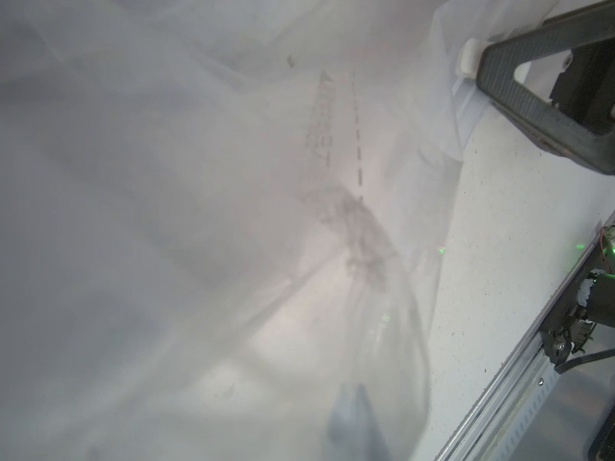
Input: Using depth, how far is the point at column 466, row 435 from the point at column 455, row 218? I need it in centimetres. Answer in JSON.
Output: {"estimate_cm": 23.0}
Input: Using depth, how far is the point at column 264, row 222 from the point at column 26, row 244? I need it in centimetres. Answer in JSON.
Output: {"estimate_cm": 8.9}
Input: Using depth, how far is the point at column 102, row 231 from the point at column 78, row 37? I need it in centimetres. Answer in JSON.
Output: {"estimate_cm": 6.7}
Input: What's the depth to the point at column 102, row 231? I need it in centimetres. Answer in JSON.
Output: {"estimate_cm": 11.4}
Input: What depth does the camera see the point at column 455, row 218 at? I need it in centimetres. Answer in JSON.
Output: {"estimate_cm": 20.8}
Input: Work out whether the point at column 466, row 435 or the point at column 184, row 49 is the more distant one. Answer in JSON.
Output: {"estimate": "point at column 466, row 435"}
